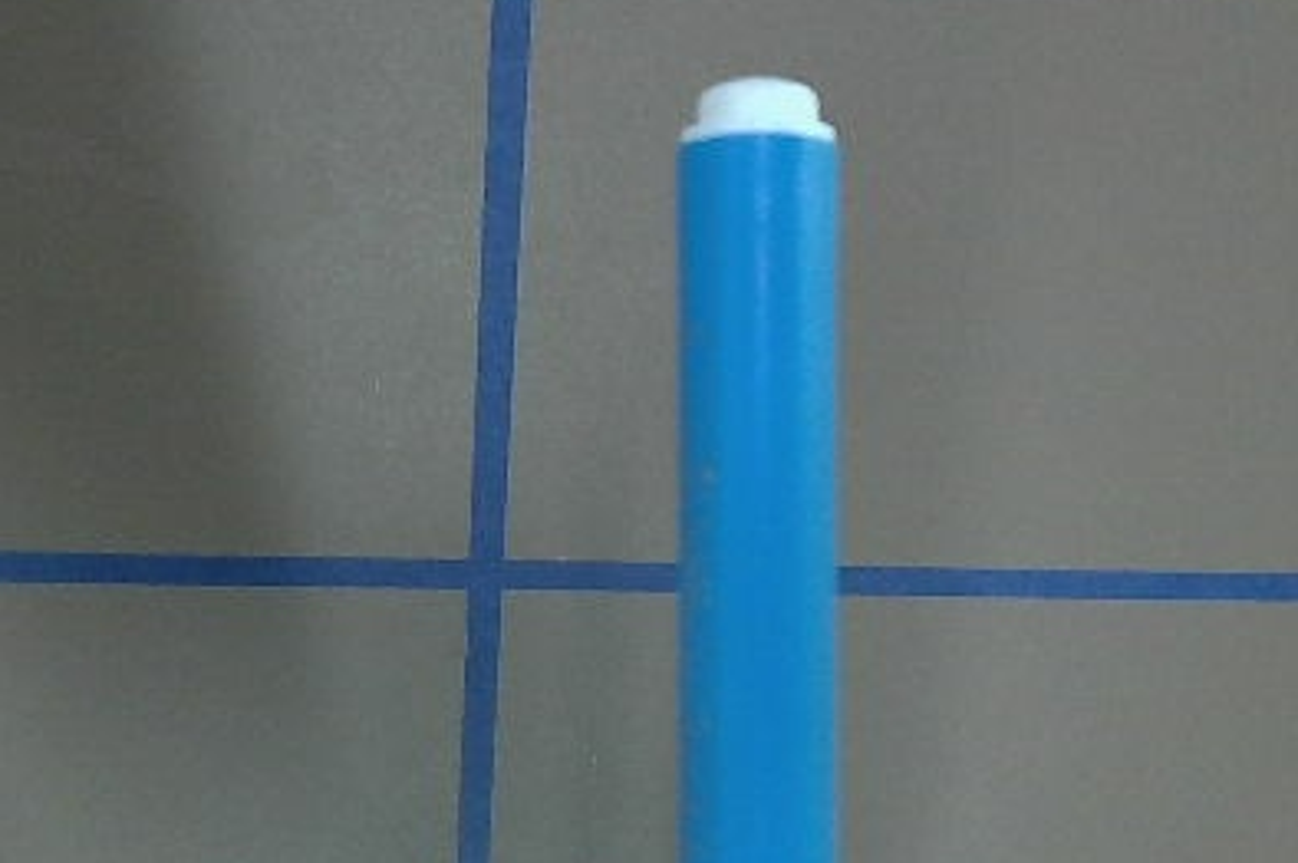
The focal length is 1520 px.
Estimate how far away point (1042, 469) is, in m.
0.442
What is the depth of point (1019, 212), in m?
0.410
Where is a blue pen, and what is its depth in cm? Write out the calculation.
Location: (759, 153)
Edge pixels: (683, 594), (835, 594)
Apparent span = 835 − 683 = 152 px
Real span ≈ 1.4 cm
Distance = focal length × real span / apparent span = 1520 × 1.4 / 152 = 14.0 cm
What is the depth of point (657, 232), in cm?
40.6
